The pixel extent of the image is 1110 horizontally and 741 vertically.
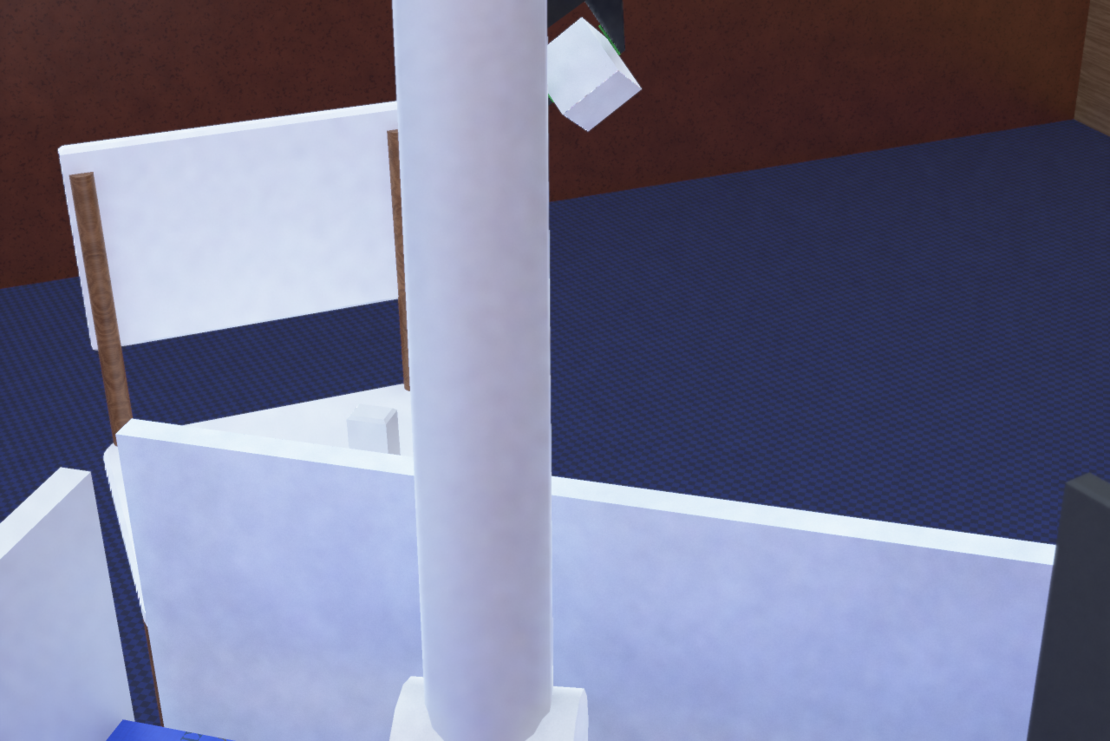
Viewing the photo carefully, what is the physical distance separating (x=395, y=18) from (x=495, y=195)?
82mm

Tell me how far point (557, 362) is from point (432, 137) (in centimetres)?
255.6

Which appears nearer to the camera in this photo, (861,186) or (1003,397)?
(1003,397)

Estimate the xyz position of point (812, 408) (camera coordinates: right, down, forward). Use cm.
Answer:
(48.1, 7.1, 303.2)

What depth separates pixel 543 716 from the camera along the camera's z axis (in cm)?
78.6

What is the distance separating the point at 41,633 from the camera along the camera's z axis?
91.8 centimetres

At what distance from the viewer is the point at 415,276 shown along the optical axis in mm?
695

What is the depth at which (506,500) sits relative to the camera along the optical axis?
2.378 feet

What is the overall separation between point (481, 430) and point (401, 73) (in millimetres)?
158

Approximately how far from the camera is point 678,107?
3980mm

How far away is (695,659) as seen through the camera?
3.162 feet

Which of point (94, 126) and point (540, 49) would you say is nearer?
point (540, 49)

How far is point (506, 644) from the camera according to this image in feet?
2.471

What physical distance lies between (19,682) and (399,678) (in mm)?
241

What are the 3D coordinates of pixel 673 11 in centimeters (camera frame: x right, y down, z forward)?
(28.2, -85.4, 386.3)

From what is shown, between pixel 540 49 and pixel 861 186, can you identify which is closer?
pixel 540 49

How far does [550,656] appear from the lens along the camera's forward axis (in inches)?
30.83

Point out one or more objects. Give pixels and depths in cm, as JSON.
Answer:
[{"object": "block", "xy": [587, 75], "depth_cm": 105.9}]
